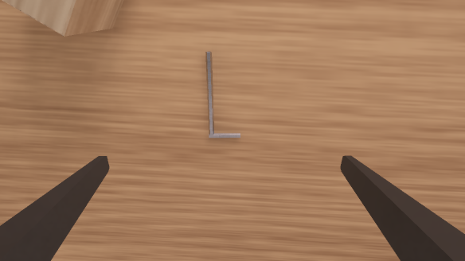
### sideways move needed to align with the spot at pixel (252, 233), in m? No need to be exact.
Right 0.03 metres.

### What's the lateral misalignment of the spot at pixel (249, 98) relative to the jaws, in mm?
Right 18 millimetres.

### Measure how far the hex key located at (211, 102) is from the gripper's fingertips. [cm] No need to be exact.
7 centimetres.

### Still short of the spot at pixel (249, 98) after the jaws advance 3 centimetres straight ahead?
Yes.

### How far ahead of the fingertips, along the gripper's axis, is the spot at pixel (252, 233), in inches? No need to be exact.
3 inches.

